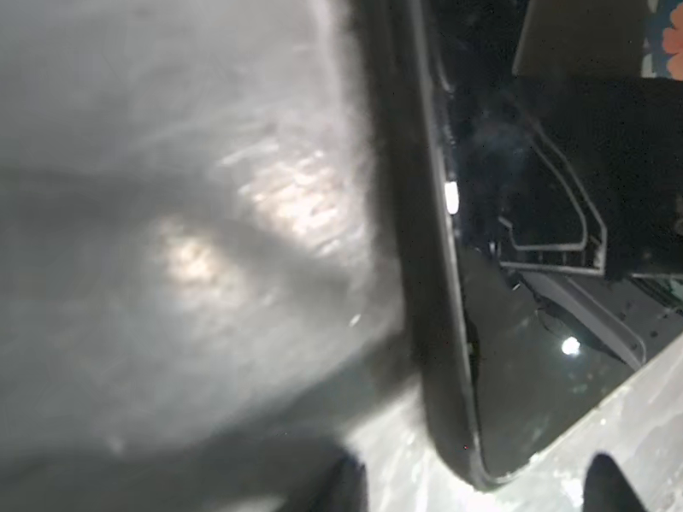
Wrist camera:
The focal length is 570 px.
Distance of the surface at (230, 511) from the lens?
Roughly 0.092 m
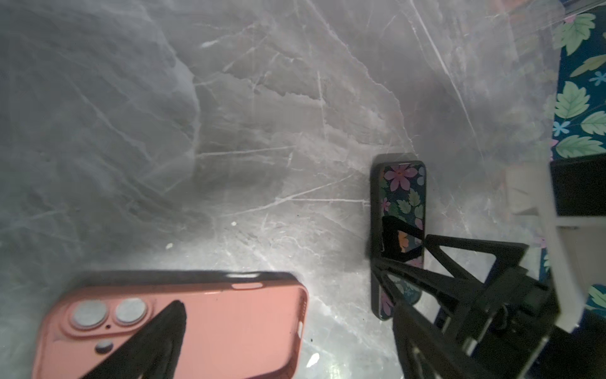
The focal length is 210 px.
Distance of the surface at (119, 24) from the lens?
Roughly 0.111 m
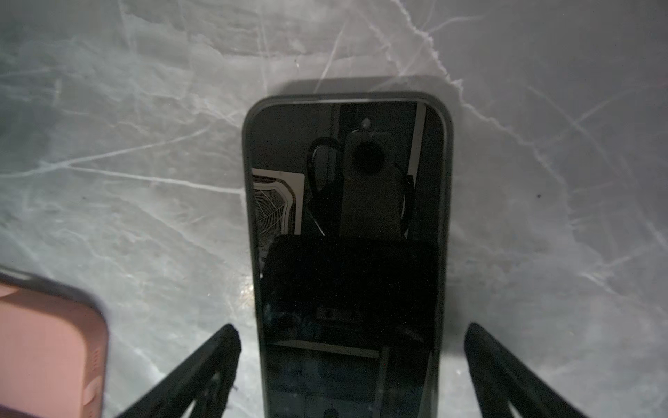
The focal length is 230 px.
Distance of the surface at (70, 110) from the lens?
Roughly 0.098 m
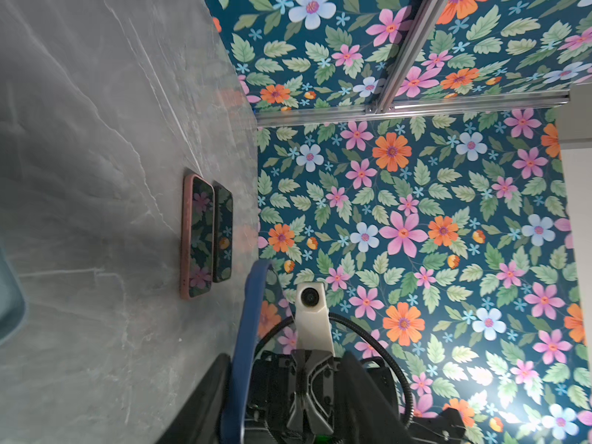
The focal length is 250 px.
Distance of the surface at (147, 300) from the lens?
Roughly 0.235 m
